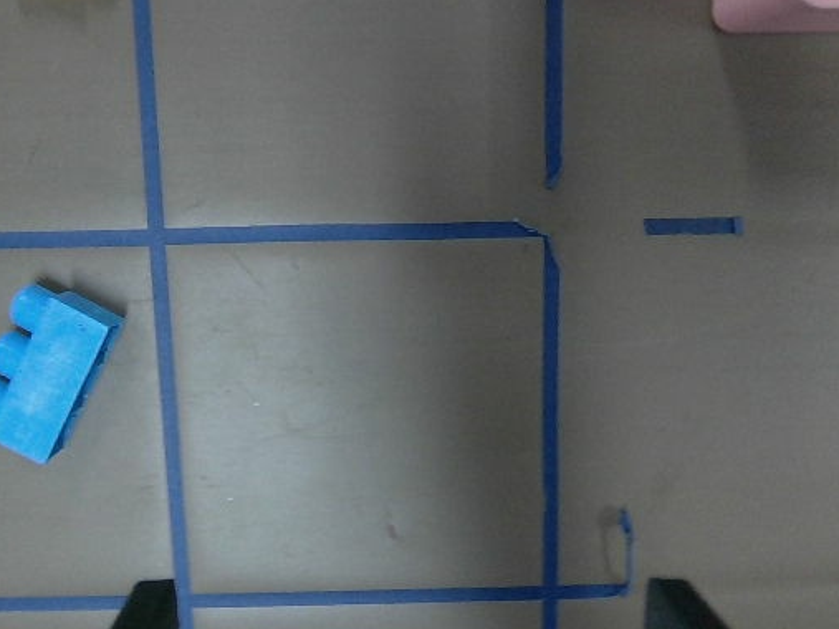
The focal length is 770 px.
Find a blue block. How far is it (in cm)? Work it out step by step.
Position in the image: (48, 366)
Edges: (4, 445), (76, 294)
Size in the image = √((76 - 4)² + (445 - 294)²) = 167 px
Real size ≈ 10.1 cm
Depth = focal length · real size / size in the image = 770 · 10.1 / 167 = 46.6 cm
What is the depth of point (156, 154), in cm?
46.3
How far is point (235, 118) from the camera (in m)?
0.460
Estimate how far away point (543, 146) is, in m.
0.464
